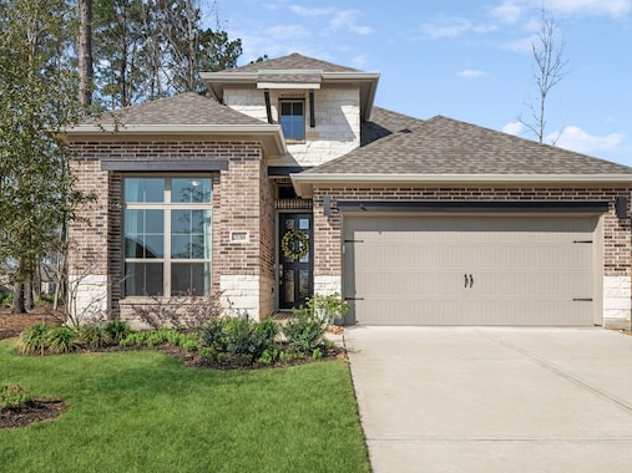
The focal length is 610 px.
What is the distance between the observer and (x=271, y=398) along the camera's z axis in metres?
6.09

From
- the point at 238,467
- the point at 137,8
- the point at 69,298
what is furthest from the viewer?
the point at 137,8

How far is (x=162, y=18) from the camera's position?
961 inches

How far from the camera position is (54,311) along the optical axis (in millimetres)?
14641

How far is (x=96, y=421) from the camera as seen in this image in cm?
547

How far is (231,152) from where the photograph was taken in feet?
36.9

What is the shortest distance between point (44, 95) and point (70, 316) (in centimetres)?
526

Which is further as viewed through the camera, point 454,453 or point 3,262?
point 3,262

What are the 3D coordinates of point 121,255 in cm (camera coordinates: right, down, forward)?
(-358, 35, 1130)

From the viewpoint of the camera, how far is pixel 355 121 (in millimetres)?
13749

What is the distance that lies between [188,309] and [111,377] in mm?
3876

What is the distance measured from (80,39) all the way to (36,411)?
11.3 metres

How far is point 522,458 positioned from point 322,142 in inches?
391

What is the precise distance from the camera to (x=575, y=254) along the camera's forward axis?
11.7 metres

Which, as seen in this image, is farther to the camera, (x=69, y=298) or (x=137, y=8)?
(x=137, y=8)

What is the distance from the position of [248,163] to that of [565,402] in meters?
6.98

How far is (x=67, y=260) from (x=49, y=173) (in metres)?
5.59

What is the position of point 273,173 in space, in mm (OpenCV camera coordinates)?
(-909, -1351, 13137)

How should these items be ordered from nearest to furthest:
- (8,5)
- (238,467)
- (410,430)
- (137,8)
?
1. (238,467)
2. (410,430)
3. (8,5)
4. (137,8)

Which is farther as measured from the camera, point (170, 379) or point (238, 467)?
point (170, 379)

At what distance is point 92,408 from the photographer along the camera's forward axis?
5.87 m

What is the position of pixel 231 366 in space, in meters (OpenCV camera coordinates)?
(-1.08, 1.66, 7.81)

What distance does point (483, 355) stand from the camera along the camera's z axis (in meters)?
8.55
